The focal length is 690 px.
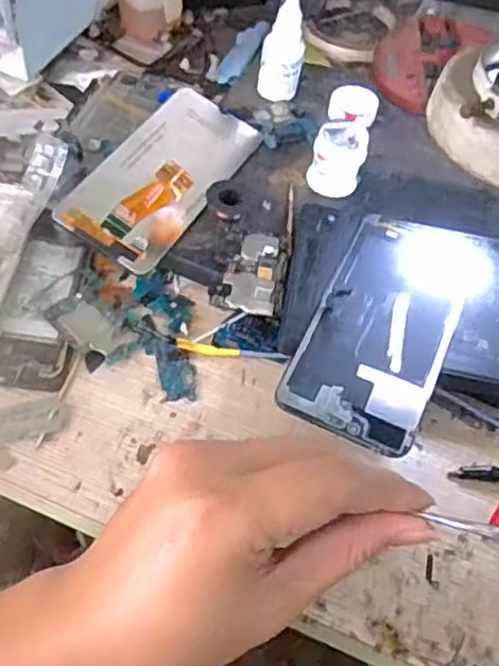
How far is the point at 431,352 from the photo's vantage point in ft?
1.258

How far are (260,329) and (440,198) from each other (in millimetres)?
166

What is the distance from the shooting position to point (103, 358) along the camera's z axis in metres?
0.403

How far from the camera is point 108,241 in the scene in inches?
16.42

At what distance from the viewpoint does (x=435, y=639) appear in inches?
13.09

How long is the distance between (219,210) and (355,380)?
0.482 feet

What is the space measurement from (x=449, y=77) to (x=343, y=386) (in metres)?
0.159

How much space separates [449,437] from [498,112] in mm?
179

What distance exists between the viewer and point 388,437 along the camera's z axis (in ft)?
1.154

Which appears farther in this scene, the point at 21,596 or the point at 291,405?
the point at 291,405

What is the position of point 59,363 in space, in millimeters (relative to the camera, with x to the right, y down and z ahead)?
(-110, 18, 396)

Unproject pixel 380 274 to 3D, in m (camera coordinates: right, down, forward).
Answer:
(0.077, -0.034, 0.413)

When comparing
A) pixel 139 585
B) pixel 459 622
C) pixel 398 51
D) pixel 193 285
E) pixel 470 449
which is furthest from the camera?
pixel 398 51

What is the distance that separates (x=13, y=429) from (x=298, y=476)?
0.199 m

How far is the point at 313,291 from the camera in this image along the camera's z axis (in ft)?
1.320

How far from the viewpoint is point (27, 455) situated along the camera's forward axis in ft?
1.198

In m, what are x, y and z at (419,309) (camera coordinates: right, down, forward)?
(0.097, -0.013, 0.400)

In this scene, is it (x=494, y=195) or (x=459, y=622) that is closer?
(x=459, y=622)

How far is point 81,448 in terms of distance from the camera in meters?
0.372

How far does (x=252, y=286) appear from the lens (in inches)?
16.39

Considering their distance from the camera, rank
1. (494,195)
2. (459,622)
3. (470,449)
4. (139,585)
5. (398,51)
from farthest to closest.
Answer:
(398,51) → (494,195) → (470,449) → (459,622) → (139,585)

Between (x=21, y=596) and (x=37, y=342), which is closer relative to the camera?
(x=21, y=596)
